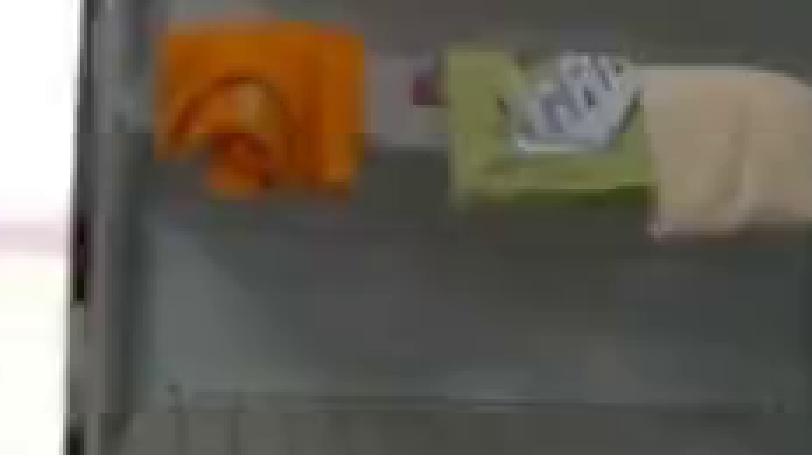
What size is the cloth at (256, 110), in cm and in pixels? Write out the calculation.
Real size ≈ 18.1 cm
Edge pixels: (155, 110), (362, 110)
Size in the image = 362 − 155 = 207 px
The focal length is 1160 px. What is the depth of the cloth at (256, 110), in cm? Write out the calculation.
Distance = focal length × real size ÷ size in the image = 1160 × 18.1 ÷ 207 = 101.4 cm
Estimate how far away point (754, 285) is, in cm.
150.1
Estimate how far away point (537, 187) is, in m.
1.05
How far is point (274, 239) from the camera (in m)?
1.40
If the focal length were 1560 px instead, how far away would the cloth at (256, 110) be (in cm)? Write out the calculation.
Distance = focal length × real size ÷ size in the image = 1560 × 18.1 ÷ 207 = 136.4 cm
